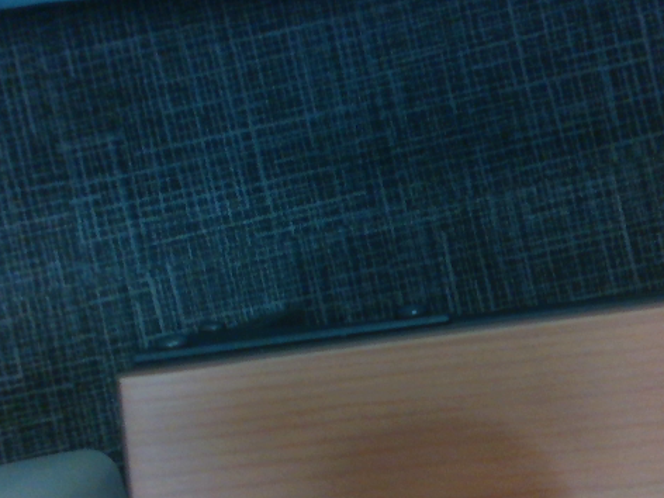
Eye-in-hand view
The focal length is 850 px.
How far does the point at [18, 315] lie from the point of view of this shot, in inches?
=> 19.8
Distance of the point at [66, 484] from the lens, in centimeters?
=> 42.4
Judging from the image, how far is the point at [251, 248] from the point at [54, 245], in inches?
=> 4.5
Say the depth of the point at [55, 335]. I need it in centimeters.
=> 50.4
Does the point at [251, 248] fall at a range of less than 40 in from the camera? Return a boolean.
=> true
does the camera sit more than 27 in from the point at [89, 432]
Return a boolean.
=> false
